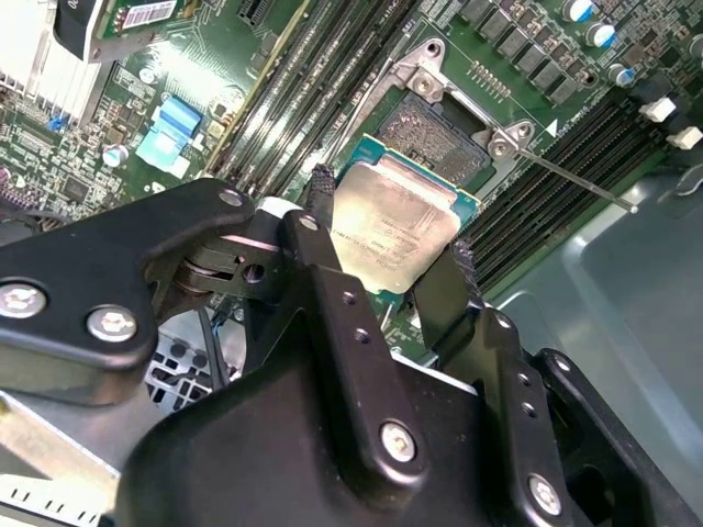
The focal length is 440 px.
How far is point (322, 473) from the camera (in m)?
0.059
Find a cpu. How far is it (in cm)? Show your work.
Location: (390, 225)
Endpoints: (334, 192), (439, 254)
Size in pixels = √((439 − 334)² + (254 − 192)²) = 122 px
Actual size ≈ 4.2 cm
Distance = focal length × actual size / size in pixels = 440 × 4.2 / 122 = 15.1 cm
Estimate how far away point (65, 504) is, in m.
0.247
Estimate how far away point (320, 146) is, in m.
0.205
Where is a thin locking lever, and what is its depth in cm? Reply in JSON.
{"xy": [578, 179], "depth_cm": 20.2}
